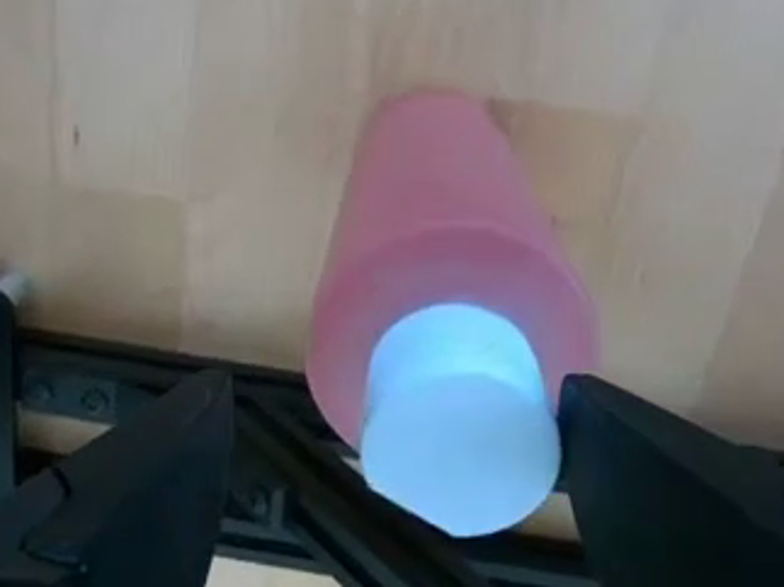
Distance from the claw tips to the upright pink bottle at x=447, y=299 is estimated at 0.021 m.
